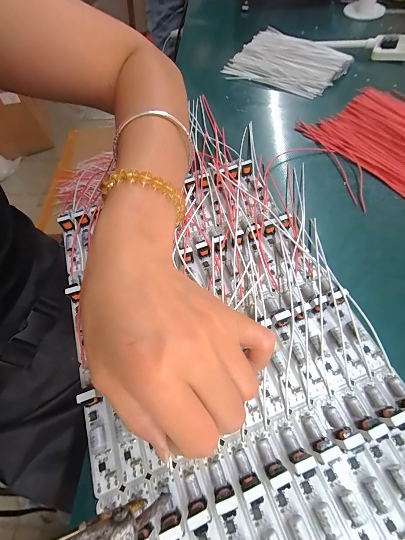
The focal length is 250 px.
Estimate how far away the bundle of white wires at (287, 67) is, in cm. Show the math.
Opposite edges: (221, 72), (353, 58)
True span ≈ 19.8 cm
Span in the image = √((353 − 221)² + (72 − 58)²) = 133 px
Distance = focal length × true span ÷ span in the image = 250 × 19.8 ÷ 133 = 37.2 cm
